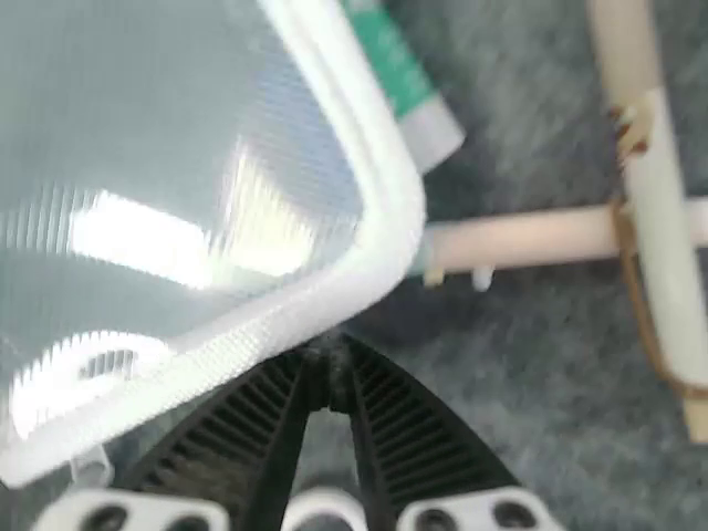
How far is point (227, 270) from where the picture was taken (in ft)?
0.446

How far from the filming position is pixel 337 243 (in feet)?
0.421

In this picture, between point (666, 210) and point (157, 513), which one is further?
point (666, 210)

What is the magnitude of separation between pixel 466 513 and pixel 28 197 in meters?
0.136

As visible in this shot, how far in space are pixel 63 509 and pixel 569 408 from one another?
0.120 metres

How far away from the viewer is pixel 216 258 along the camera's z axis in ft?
0.445

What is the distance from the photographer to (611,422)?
0.137 metres

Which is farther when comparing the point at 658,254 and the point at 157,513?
the point at 658,254

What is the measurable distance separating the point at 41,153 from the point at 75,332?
0.051m

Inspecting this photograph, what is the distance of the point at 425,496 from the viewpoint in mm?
81

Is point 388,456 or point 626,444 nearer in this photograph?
point 388,456

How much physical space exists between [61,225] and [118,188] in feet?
0.067

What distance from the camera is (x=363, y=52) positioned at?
0.107 metres

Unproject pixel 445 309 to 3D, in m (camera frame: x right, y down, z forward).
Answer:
(0.022, 0.012, 0.135)

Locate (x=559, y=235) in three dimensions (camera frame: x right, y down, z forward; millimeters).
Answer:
(47, -7, 119)

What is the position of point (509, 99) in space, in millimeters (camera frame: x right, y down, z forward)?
(36, -41, 123)

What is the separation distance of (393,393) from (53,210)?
0.105 m

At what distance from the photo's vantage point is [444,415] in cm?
10.0

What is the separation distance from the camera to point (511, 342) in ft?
0.444

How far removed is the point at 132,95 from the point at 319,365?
84 mm

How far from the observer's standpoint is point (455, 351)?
5.39 inches
